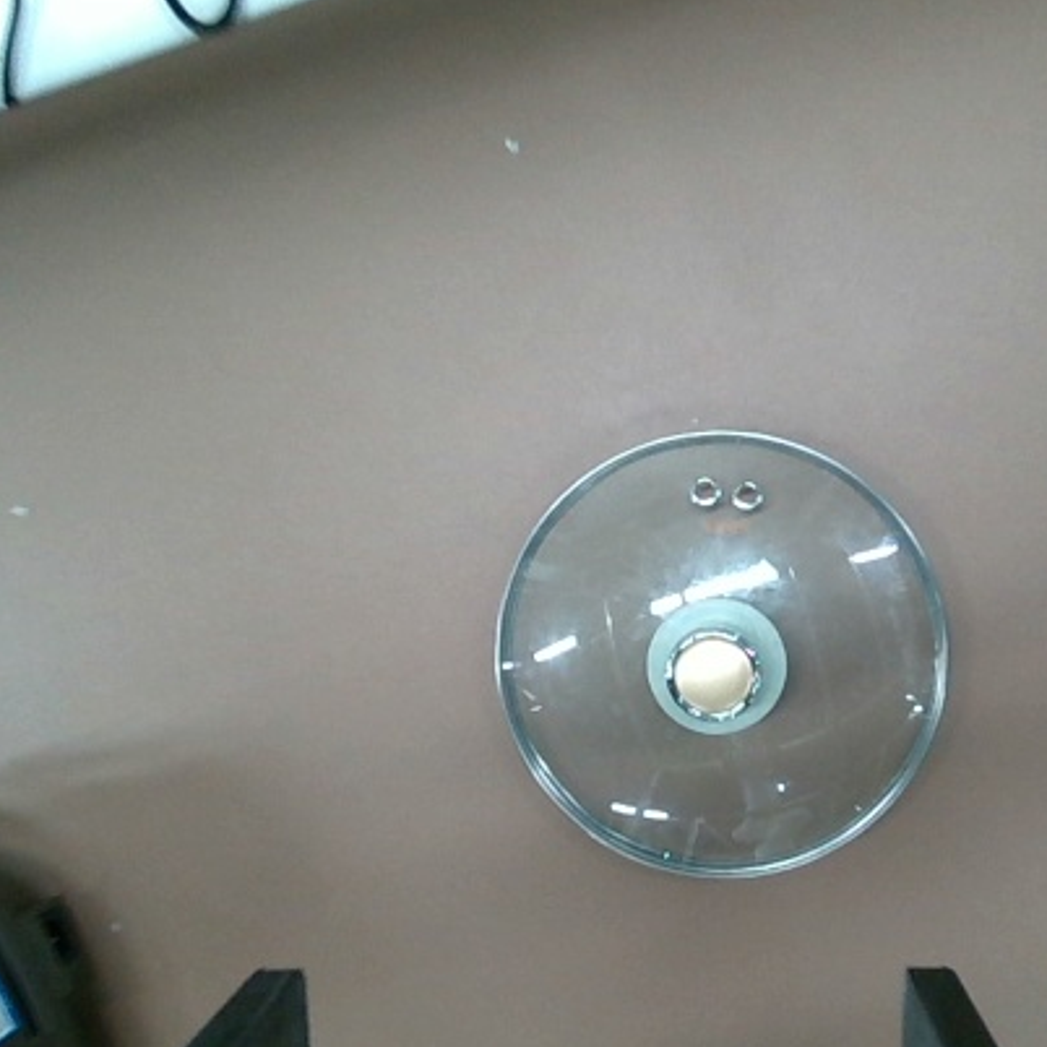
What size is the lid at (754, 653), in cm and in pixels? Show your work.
Physical size: about 23.9 cm
Opposite edges: (498, 653), (944, 653)
Size in pixels = 944 - 498 = 446 px
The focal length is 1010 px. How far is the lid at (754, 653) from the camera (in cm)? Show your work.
Distance from the camera = focal length * physical size / size in pixels = 1010 * 23.9 / 446 = 54.1 cm
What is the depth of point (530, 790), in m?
0.56
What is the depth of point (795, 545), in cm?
53.4
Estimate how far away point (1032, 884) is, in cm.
54.2
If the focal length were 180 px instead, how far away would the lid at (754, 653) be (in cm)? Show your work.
Distance from the camera = focal length * physical size / size in pixels = 180 * 23.9 / 446 = 9.6 cm
